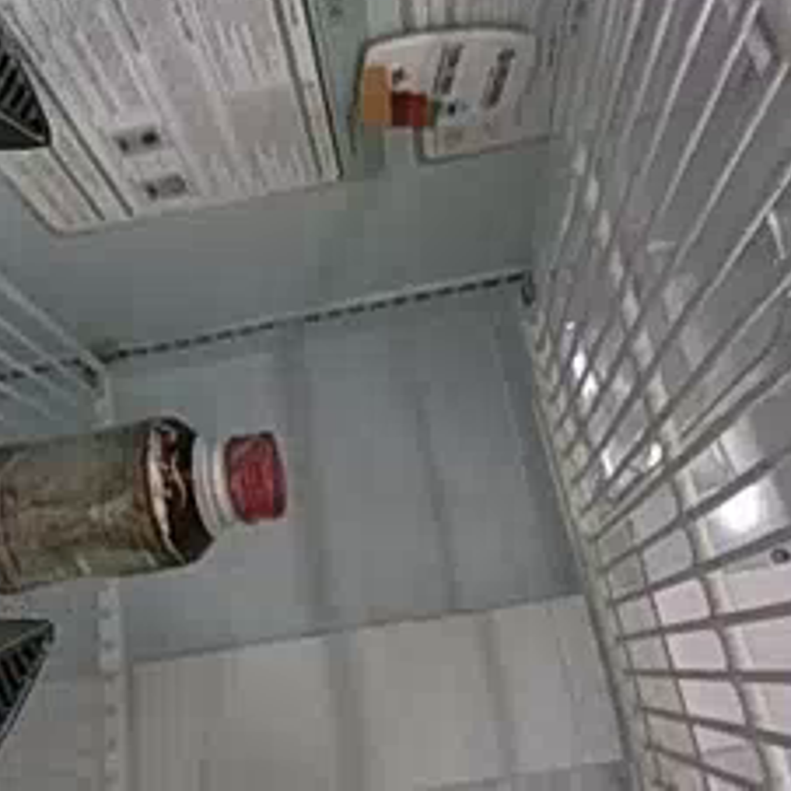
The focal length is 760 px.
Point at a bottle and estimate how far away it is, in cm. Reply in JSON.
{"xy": [110, 502], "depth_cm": 29.8}
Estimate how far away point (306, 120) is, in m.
0.321
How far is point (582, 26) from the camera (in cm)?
27.7
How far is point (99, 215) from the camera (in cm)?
36.1
